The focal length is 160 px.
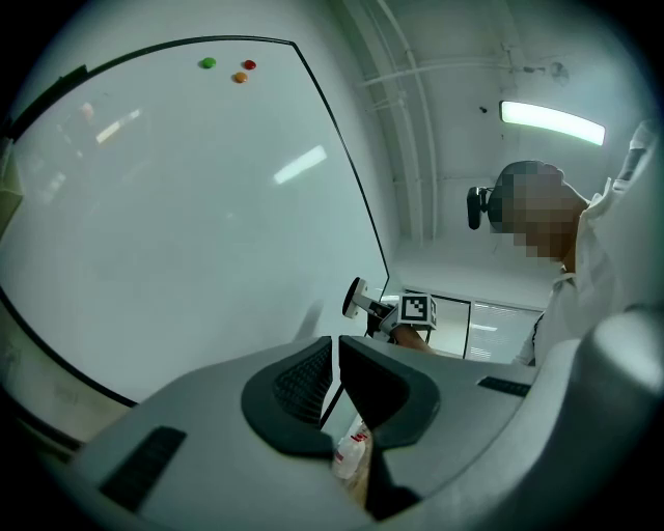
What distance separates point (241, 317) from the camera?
0.28m

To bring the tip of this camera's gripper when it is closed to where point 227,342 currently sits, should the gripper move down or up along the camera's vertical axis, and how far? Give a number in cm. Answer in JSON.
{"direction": "down", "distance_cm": 10.5}

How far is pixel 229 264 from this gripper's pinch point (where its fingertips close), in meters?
0.26

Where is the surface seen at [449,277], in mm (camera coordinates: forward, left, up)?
(2041, -1741, -200)

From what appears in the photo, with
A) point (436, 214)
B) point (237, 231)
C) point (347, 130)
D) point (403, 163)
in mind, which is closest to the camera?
point (237, 231)

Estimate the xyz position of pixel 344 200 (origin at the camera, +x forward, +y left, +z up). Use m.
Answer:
(0.527, -0.039, 0.224)

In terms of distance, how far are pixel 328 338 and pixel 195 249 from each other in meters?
0.26

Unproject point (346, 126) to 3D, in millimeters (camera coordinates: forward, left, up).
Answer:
(1076, -102, 1181)

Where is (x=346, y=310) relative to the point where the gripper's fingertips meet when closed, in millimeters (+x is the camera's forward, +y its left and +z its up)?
(286, -23, -68)

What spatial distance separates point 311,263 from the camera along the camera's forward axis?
432 mm

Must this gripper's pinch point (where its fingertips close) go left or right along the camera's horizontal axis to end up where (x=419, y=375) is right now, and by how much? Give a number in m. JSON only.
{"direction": "right", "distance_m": 0.028}

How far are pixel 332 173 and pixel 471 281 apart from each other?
2.53 meters

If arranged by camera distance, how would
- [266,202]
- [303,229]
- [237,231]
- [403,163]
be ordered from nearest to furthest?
[237,231]
[266,202]
[303,229]
[403,163]

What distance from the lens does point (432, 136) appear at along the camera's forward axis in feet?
4.44

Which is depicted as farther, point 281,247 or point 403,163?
point 403,163

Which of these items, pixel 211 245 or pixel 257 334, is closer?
pixel 211 245

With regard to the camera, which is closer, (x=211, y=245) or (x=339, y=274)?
(x=211, y=245)

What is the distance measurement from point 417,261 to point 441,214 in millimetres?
876

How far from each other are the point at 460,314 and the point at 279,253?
2.57 m

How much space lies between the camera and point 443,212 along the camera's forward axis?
212.7cm

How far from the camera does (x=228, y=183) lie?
0.775 feet

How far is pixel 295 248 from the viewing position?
38.0 cm

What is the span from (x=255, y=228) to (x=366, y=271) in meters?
0.54

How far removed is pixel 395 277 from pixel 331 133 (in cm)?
229.6

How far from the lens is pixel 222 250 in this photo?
0.809 feet

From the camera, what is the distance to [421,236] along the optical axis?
2.43 m

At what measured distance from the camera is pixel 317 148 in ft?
1.30
